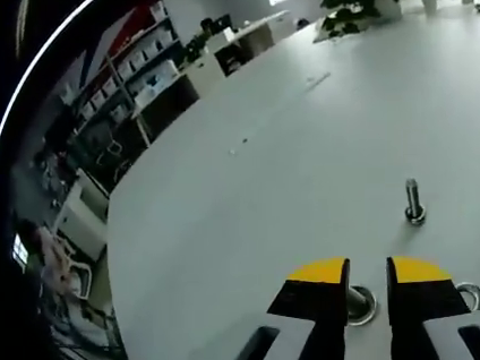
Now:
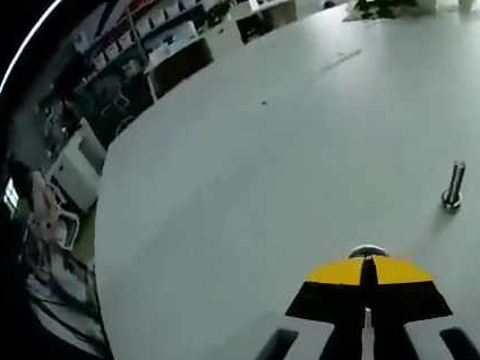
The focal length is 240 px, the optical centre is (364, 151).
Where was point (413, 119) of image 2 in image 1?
[382, 135]
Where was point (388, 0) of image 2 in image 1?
[352, 14]
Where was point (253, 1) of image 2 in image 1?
[227, 31]
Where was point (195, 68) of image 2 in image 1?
[183, 106]
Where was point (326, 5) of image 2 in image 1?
[300, 23]
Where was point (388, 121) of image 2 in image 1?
[359, 141]
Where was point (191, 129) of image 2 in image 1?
[184, 172]
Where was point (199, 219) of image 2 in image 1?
[203, 256]
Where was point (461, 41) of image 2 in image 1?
[427, 44]
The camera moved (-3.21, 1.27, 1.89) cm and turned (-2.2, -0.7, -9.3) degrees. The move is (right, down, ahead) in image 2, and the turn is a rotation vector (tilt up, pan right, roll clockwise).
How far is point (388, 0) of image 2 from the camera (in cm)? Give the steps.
Match in image 1: (352, 14)
Lens distortion: too large to triangulate
Estimated depth ≈ 67.7 cm
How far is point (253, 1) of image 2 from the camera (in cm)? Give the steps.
Match in image 1: (227, 31)
Lens distortion: too large to triangulate
Estimated depth ≈ 230.9 cm
